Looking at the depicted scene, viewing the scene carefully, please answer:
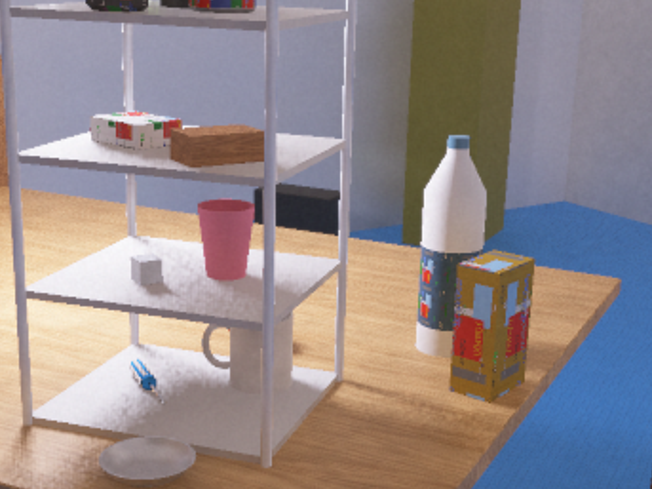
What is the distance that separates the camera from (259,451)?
1209 millimetres

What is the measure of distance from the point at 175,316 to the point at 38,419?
0.24 metres

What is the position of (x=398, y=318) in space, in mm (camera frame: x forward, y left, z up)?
(1697, -114, -117)

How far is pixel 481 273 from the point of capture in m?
1.35

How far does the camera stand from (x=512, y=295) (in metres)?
1.38

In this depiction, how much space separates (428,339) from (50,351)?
0.54 meters

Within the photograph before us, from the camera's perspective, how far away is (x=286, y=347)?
1368 mm

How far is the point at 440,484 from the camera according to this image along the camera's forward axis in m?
1.17

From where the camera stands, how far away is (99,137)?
4.229 feet

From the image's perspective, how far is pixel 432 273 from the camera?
151.6 cm

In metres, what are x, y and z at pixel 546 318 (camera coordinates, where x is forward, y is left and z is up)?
(1.717, -0.353, -0.119)

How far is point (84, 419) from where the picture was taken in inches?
50.39

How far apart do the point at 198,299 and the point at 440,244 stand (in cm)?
41.2

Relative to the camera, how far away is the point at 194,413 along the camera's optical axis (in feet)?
4.28

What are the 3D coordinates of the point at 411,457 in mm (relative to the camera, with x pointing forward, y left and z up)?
(1227, -98, -244)
